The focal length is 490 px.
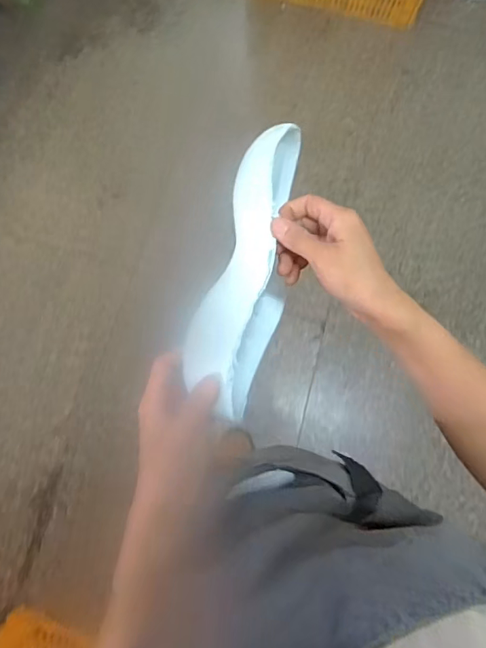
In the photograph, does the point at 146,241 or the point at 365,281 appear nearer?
the point at 365,281

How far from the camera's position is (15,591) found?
54.69 inches

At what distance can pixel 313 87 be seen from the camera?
152.3 cm

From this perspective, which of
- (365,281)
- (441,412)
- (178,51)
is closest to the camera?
(365,281)

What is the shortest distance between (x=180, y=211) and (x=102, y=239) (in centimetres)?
25.4

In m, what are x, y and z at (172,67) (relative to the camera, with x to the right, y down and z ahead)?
(-0.237, -0.858, 1.527)

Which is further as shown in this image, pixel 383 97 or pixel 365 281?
pixel 383 97

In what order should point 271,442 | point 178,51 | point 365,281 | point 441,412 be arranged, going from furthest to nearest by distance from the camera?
point 178,51 > point 271,442 > point 441,412 > point 365,281

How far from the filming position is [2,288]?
146.5cm

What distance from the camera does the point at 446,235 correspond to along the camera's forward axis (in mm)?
1452

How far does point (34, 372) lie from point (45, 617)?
635 mm

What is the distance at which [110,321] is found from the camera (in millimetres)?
1453

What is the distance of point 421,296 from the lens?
56.57 inches

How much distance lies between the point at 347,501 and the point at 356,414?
88.4cm

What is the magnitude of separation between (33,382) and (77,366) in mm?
135

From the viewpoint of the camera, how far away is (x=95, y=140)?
150.3cm

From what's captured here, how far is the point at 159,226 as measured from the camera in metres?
1.490

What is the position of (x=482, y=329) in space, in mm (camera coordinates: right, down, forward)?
(692, 9, 1420)

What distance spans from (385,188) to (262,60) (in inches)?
23.39

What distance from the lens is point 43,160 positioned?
1508 mm

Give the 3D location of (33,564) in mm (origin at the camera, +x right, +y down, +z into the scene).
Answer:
(-564, 635, 1402)

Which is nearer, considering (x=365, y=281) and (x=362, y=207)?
(x=365, y=281)

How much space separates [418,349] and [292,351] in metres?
1.003
